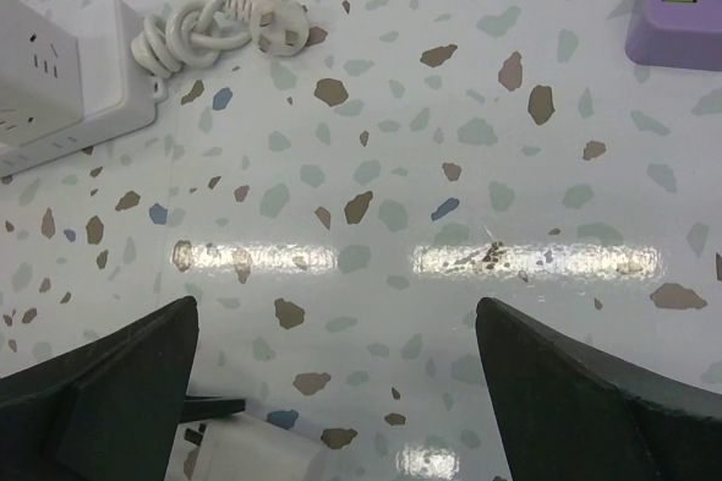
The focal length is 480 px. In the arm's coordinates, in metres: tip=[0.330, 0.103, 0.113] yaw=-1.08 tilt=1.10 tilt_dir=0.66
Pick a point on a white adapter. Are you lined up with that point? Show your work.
White adapter: pixel (258, 471)
Where the gripper would land if lowered straight down: (400, 324)
Offset right in the image ≈ -0.064 m
Offset up in the image ≈ -0.068 m
Image right, in the arm's axes = (cos(yaw), sin(yaw)) = (cos(-1.08), sin(-1.08)) = (0.471, -0.882)
Image up, in the arm's axes = (-sin(yaw), cos(yaw)) = (0.882, 0.471)
Move = offset right × image right + offset up × image up = -0.064 × (0.471, -0.882) + (-0.068) × (0.882, 0.471) = (-0.090, 0.024) m
Goal = tip + move = (0.330, 0.103) + (-0.090, 0.024) = (0.240, 0.127) m
Length of the move = √((-0.090)² + 0.024²) = 0.093 m
Lined up (within 0.02 m)? 0.093 ≥ 0.02, so no
